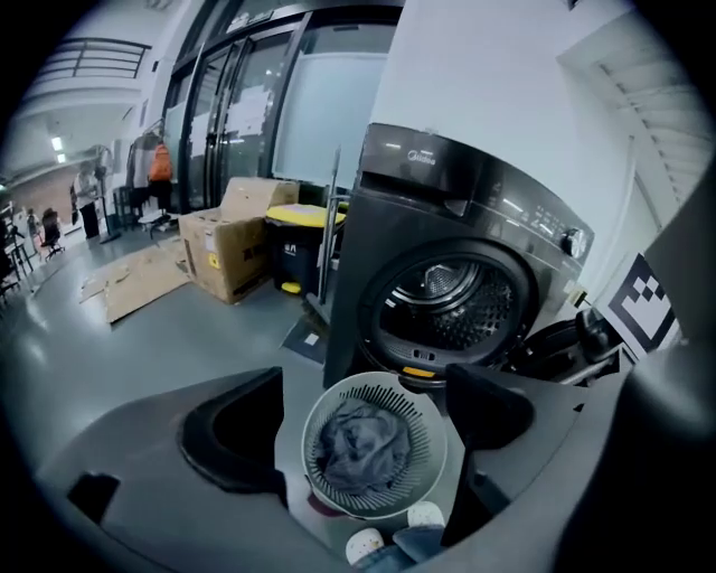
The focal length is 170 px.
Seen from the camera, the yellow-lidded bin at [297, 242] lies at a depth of 89 cm.
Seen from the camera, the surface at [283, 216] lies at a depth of 82 cm.
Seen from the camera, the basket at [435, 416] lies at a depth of 37 cm.
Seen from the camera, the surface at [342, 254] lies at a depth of 35 cm.
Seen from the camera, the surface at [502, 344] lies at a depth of 39 cm.
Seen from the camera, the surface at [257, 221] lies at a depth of 89 cm.
